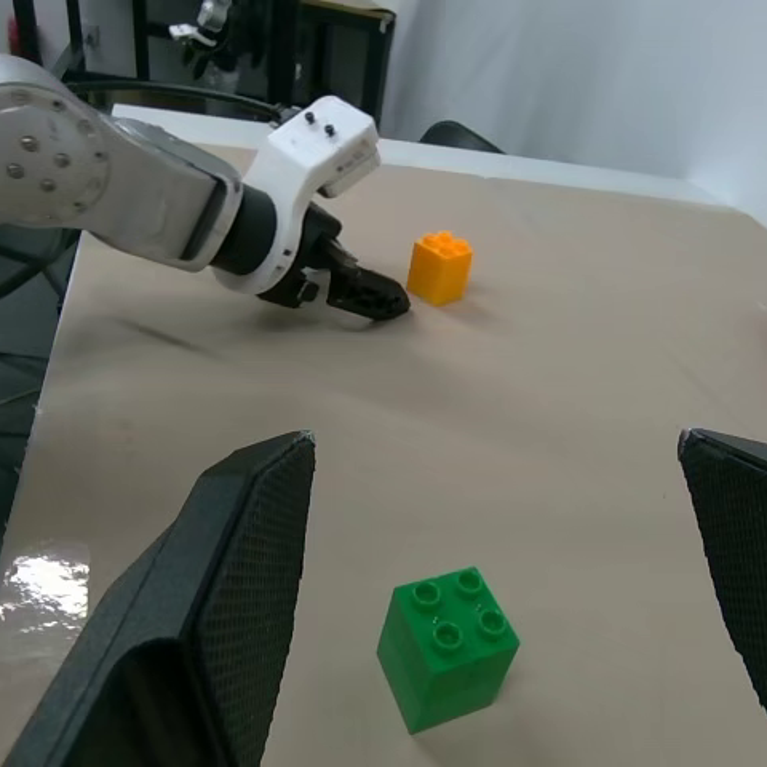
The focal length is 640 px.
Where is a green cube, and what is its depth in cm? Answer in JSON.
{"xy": [448, 646], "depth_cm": 18.0}
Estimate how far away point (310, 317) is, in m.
0.386
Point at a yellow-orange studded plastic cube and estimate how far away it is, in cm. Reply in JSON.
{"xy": [440, 262], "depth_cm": 41.3}
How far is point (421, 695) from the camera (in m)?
0.186
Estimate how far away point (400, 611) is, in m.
0.192
